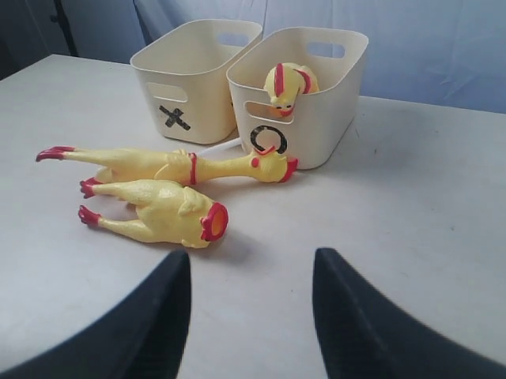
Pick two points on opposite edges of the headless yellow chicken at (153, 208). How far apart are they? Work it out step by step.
Real span ≈ 8.5 cm
Edges: (150, 242), (157, 180)
Span in pixels = sqrt((157 - 150)^2 + (242 - 180)^2) = 62 px
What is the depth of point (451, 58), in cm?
80.0
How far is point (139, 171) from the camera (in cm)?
55.2
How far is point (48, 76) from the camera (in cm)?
102.3
